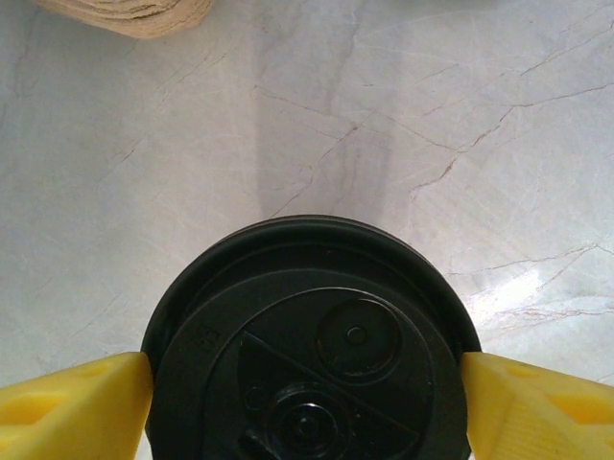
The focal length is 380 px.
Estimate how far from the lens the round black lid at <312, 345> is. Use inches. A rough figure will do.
3 inches.
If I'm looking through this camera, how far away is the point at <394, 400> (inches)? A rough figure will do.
3 inches.
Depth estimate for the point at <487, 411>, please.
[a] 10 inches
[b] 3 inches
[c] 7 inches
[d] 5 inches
[b] 3 inches
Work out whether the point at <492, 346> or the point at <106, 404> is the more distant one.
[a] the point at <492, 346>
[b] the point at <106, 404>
[a] the point at <492, 346>
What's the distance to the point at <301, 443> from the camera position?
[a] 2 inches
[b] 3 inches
[b] 3 inches
